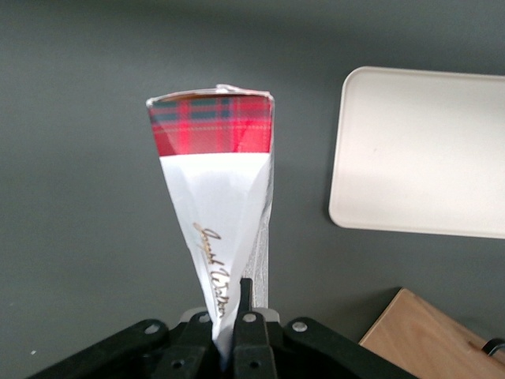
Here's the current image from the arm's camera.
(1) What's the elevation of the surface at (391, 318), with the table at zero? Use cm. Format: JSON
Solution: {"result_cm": 3.5}
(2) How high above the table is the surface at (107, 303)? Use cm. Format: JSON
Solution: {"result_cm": 0.0}
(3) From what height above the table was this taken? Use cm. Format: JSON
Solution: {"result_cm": 52.6}
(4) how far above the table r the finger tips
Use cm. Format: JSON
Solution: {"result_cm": 37.5}
